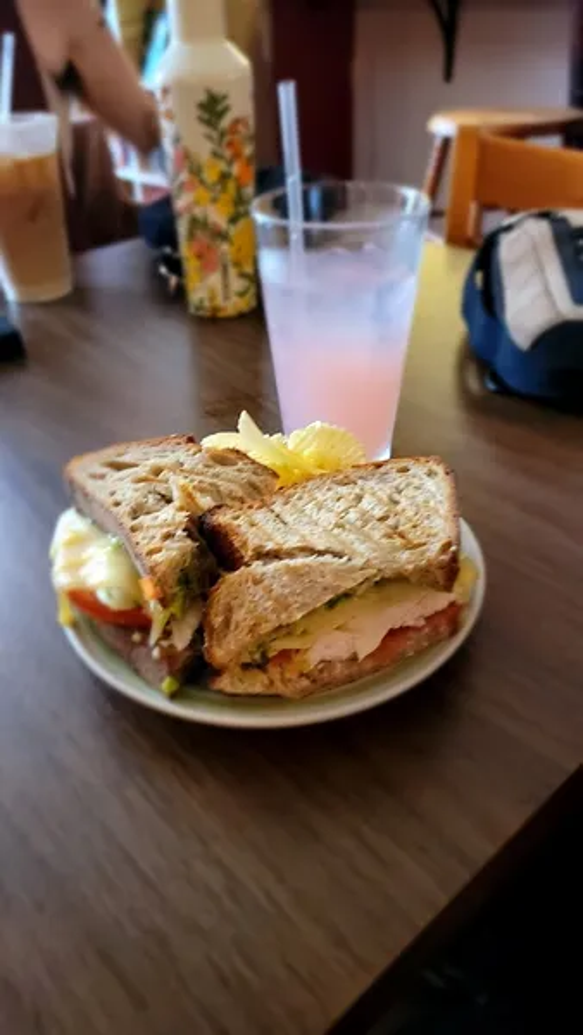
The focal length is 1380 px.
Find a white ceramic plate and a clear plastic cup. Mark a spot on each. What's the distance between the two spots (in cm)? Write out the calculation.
White ceramic plate: pixel (278, 708), depth ≈ 55.2 cm
Clear plastic cup: pixel (342, 302), depth ≈ 75.0 cm
Offset across the image ≈ 19.6 cm
Depth offset = 75.0 − 55.2 = 19.8 cm
Total distance = √(offset across the image² + depth offset²) = √(19.6² + 19.8²) = 27.9 cm
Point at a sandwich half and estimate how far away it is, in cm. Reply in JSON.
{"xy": [335, 578], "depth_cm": 55.5}
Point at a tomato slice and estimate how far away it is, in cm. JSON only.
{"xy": [109, 613], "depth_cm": 58.6}
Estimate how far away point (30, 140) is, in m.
0.942
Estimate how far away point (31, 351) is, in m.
0.923
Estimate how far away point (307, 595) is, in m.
0.551
